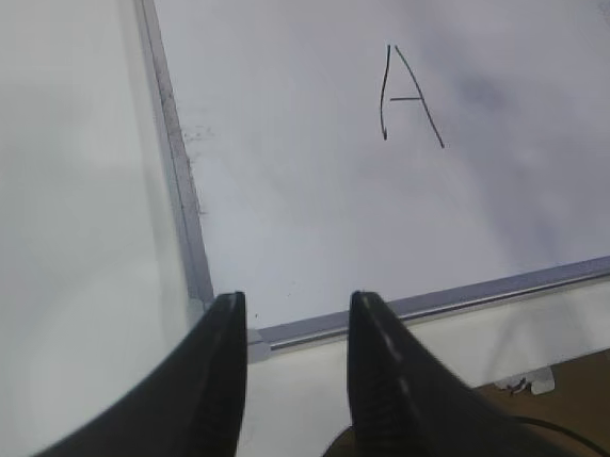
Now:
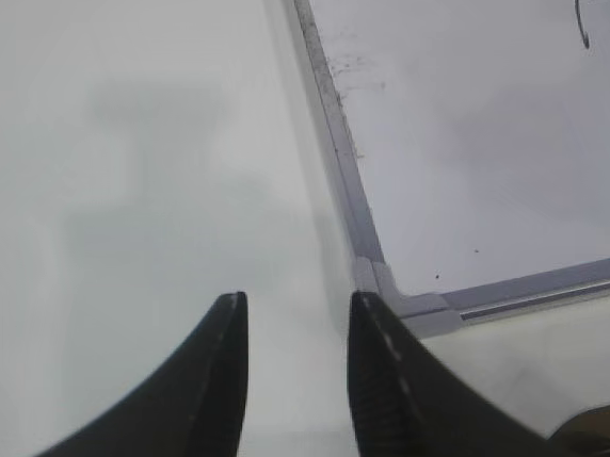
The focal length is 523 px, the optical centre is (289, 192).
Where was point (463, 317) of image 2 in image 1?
[272, 349]
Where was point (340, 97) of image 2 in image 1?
[190, 161]
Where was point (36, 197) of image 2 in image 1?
out of view
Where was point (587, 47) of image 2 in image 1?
[385, 139]
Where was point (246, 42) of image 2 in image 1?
[110, 103]
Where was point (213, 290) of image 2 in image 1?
[59, 328]
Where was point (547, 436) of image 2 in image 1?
[326, 442]
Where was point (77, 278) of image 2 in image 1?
out of view
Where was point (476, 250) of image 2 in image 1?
[287, 295]
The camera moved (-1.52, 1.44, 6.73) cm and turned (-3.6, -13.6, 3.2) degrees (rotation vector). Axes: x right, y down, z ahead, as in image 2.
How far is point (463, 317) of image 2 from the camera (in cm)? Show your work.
In image 1: (272, 349)
Lens distortion: small
Corrected for the turn = (272, 349) rotated by (3.6, 13.6, -3.2) degrees = (405, 314)
Shift in x = 405 − 463 = -58 px
Pixels from centre = 405 − 289 = 116 px
Depth = (focal length × move right − pixels from centre × move ahead) ÷ shift = (523 × (-1.52) − 116 × 6.73) ÷ (-58) = (-794.96 − 780.68) ÷ (-58) = -1575.64 ÷ (-58) = 27.2 cm
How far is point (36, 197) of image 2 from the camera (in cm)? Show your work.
In image 1: out of view, so can't triangulate
Estimated depth ≈ 34.2 cm
